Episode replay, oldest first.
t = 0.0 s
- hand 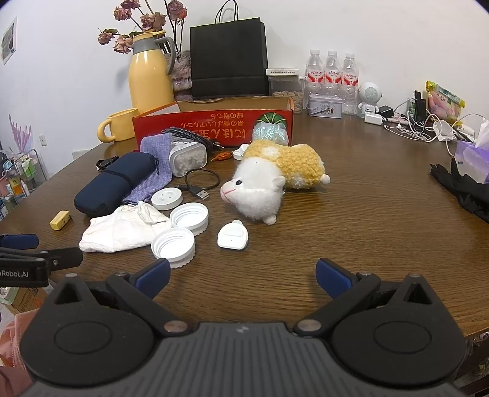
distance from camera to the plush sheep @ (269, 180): 0.226 m.
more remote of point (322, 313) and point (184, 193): Point (184, 193).
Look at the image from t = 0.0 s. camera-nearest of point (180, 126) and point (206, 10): Point (180, 126).
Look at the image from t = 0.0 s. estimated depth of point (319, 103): 0.629 m.
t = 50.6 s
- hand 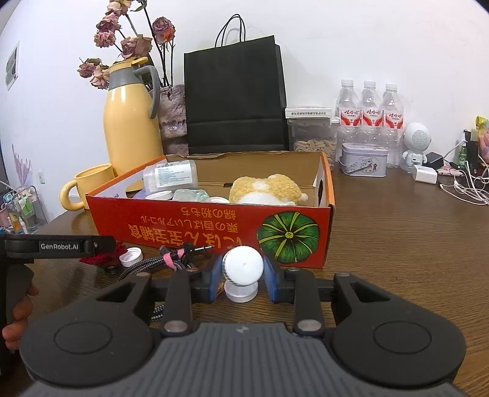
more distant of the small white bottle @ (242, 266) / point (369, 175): Point (369, 175).
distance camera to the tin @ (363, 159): 0.450 m.
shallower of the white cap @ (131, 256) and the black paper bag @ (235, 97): The white cap.
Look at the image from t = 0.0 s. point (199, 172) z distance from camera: 0.347 m.
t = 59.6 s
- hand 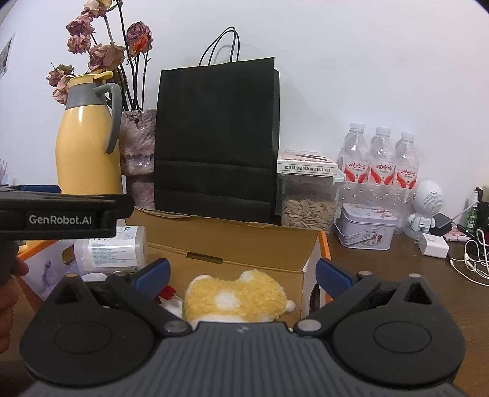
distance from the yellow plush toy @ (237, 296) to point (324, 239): 0.127 m.
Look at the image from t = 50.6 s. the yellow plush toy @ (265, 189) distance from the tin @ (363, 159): 0.299 m.
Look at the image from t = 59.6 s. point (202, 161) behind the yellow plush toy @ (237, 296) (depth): 0.249 m.
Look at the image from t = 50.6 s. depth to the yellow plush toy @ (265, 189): 0.288 m.
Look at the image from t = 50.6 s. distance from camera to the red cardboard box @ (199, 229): 0.235 m.
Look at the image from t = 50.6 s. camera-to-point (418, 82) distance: 0.427 m.
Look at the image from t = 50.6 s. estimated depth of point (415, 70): 0.413 m.
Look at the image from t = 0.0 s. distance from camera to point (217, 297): 0.169 m.
